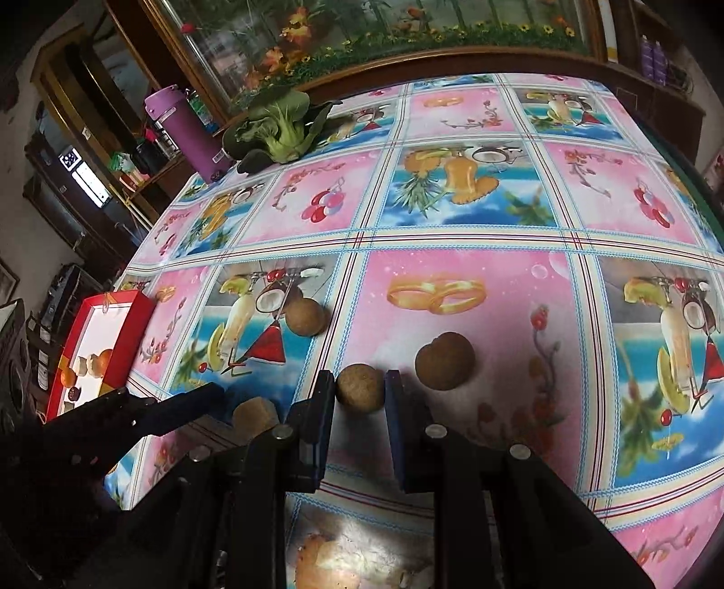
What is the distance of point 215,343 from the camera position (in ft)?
0.600

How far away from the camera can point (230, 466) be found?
0.064 m

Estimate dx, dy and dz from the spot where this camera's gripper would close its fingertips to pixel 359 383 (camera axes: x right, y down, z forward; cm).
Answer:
(-0.1, -0.5, -1.8)

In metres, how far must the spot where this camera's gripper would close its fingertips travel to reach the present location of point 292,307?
0.053

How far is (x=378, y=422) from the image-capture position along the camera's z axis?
0.386 ft

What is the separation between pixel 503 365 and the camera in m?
0.111

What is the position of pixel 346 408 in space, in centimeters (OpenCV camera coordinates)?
(-0.5, 4.6, 11.8)

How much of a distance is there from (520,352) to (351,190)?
0.595 feet

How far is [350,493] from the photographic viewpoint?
0.103 metres

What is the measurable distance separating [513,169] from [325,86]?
41.96 inches

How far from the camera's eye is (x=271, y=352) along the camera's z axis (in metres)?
0.160

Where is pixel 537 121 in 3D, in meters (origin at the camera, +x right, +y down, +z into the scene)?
(0.192, -0.198, 0.203)

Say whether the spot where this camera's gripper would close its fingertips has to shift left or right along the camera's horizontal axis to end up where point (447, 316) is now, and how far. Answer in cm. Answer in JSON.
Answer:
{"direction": "right", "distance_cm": 4.3}

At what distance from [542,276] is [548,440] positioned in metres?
0.084

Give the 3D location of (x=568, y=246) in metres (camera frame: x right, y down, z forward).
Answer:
(0.123, -0.035, 0.126)

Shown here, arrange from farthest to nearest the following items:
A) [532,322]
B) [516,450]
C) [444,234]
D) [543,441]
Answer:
1. [444,234]
2. [532,322]
3. [543,441]
4. [516,450]

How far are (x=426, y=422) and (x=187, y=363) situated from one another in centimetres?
18.4

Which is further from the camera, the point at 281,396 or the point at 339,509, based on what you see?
the point at 281,396

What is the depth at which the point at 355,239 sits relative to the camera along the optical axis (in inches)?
7.30

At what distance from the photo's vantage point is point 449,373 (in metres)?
0.103

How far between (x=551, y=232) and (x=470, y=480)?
0.148 metres

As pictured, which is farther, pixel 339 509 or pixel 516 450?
pixel 339 509

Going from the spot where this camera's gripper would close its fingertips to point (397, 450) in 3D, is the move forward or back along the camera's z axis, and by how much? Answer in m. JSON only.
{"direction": "back", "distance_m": 0.052}

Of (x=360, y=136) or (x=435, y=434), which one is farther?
(x=360, y=136)

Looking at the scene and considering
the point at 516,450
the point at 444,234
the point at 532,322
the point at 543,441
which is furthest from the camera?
the point at 444,234

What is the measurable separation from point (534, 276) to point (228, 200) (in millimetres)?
356

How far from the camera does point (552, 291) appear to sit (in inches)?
4.64
